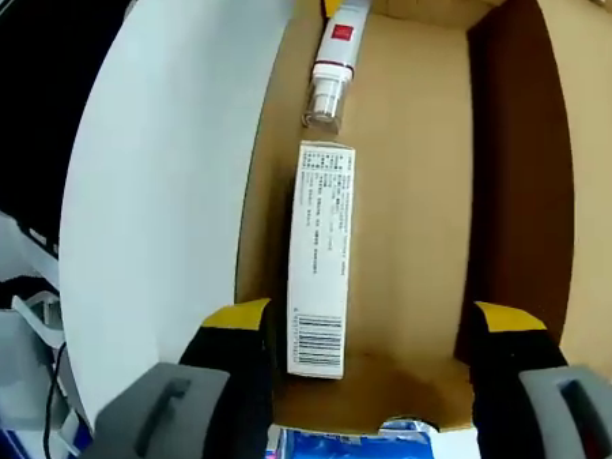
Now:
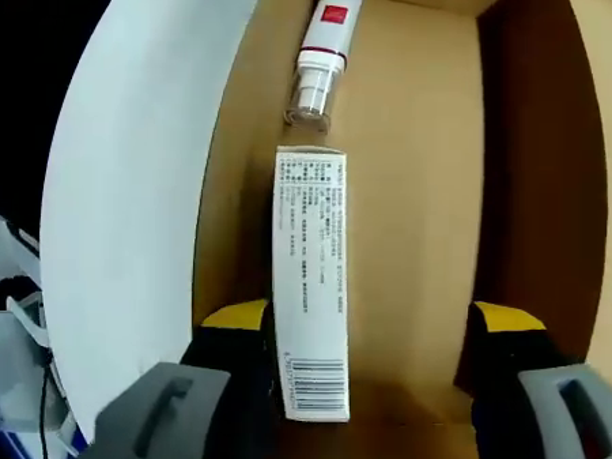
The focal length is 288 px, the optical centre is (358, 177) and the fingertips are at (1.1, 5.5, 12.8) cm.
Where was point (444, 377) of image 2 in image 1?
[443, 351]
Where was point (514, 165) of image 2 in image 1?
[499, 162]
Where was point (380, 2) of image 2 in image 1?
[381, 19]
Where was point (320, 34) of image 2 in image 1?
[331, 49]
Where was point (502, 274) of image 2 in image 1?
[491, 266]
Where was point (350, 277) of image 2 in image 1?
[353, 246]
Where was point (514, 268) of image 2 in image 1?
[502, 262]
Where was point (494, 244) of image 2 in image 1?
[483, 234]
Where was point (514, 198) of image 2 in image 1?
[500, 191]
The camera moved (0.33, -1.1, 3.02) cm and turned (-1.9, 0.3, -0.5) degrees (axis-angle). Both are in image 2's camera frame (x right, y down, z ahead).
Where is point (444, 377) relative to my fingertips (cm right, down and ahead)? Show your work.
Same point in image 1: (443, 351)
Lens distortion: too large to triangulate
Estimated depth ≈ 15.6 cm
Right of the camera ≈ 5.9 cm
Down from the camera ≈ 13.7 cm
Offset = (right, down, depth) − fingertips = (5.9, 13.7, 15.6) − (1.1, 5.5, 12.8) = (4.8, 8.2, 2.8) cm
Between the fingers? no
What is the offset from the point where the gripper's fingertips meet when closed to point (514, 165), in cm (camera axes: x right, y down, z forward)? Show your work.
Same point in image 1: (499, 162)
Lens distortion: too large to triangulate
Estimated depth ≈ 17.0 cm
Right of the camera ≈ 10.3 cm
Down from the camera ≈ -0.8 cm
Offset = (right, down, depth) − fingertips = (10.3, -0.8, 17.0) − (1.1, 5.5, 12.8) = (9.2, -6.3, 4.2) cm
Between the fingers? no
